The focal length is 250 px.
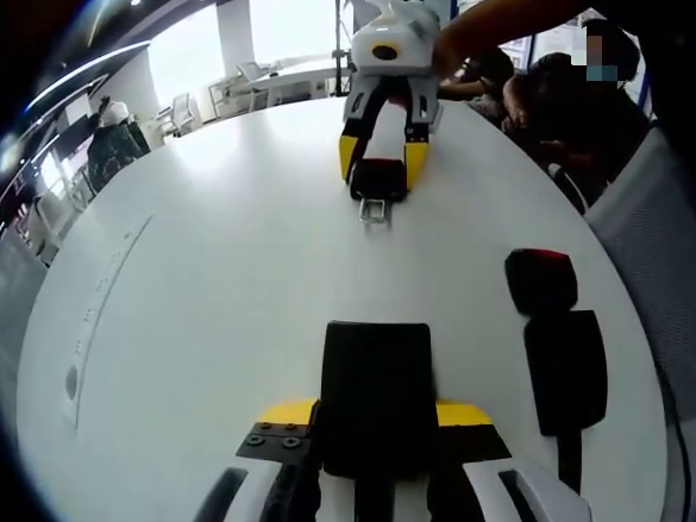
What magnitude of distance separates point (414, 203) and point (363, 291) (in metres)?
0.10

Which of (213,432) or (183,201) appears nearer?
(213,432)

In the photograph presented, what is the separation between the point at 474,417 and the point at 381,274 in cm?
11.5

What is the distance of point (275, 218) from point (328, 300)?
0.346 feet

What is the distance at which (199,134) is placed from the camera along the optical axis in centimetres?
50.8

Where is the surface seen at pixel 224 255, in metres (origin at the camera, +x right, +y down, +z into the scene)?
(-0.108, -0.007, 0.202)

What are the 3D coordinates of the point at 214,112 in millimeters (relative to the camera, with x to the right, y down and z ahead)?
(-2546, -2823, 3656)

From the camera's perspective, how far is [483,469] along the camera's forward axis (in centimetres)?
4.4

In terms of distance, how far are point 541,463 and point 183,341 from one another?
0.25 metres

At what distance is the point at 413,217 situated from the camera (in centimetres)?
21.0

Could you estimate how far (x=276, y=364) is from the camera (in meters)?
0.14

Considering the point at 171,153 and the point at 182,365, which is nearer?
the point at 182,365

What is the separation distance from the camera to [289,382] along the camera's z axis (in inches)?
5.12

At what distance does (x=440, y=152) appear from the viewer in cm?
29.2

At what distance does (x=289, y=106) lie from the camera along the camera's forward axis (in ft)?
1.72

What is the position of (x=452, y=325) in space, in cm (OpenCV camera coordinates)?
(6.5, 3.9, 14.3)

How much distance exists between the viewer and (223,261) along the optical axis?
19.8 cm

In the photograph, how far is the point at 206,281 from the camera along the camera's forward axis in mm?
185

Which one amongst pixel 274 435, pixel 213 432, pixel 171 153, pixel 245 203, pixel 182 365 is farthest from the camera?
pixel 171 153

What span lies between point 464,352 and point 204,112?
16.992 ft

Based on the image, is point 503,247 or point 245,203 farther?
point 245,203

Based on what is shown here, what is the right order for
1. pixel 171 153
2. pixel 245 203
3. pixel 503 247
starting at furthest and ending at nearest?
pixel 171 153, pixel 245 203, pixel 503 247

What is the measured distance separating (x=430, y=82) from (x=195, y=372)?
1.051 ft
